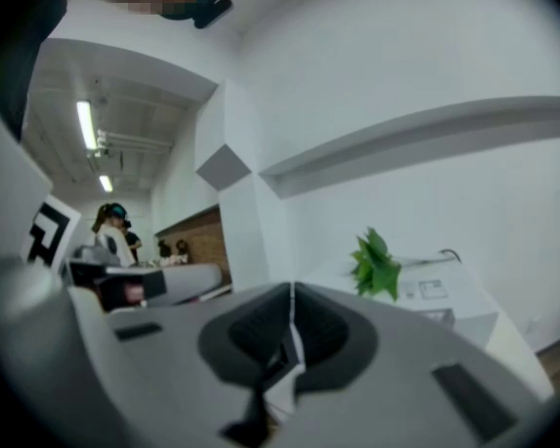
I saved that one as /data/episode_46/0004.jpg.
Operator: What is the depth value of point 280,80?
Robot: 23.7 inches
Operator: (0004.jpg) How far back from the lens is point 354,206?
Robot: 24.6 inches
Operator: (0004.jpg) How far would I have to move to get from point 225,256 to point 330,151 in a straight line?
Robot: 51.1 inches
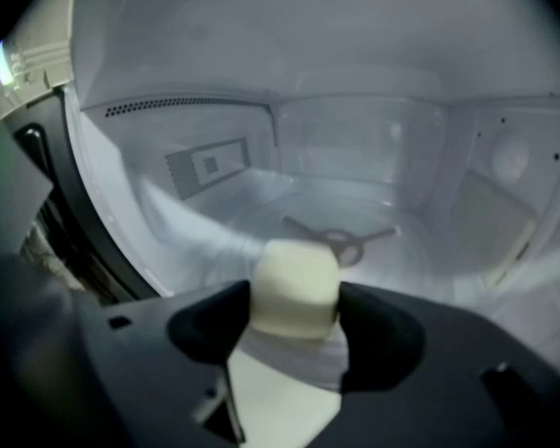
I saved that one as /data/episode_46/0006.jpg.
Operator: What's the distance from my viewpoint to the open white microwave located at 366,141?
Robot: 7.9 inches
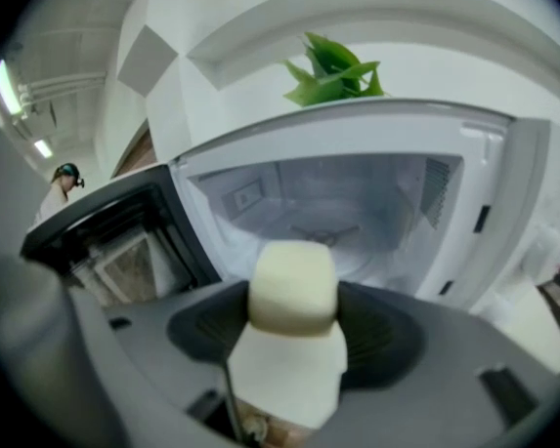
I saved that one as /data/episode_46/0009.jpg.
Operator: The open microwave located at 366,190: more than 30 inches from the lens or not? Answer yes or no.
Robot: No
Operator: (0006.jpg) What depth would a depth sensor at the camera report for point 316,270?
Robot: 3.4 inches
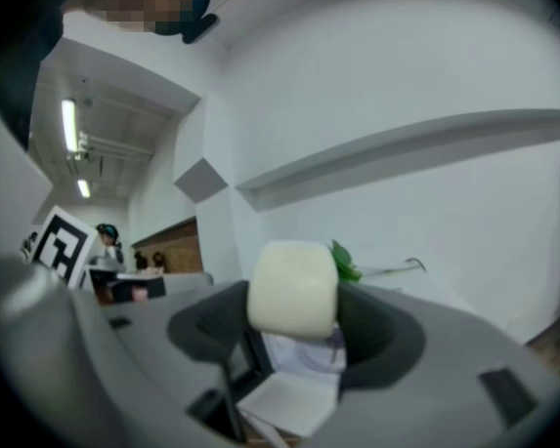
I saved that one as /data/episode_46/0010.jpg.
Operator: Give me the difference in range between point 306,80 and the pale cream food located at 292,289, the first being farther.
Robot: 17.7 inches
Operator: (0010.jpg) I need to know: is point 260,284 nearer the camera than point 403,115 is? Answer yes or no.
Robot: Yes
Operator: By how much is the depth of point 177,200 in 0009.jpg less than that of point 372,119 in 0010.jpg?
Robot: 8.7 inches
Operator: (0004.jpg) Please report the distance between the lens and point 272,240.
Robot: 31.2 inches
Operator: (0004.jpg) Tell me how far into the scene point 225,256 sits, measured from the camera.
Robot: 55.8 inches
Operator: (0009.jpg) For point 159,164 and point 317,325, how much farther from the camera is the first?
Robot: 3.2 inches
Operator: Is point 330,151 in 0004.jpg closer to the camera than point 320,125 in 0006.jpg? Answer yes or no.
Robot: No
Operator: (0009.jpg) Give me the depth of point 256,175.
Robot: 14.1 inches
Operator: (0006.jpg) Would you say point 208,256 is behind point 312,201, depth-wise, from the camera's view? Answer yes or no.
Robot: No
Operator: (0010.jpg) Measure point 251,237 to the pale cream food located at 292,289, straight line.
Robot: 30.8 inches
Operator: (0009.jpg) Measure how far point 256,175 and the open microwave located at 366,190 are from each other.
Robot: 11.3 inches
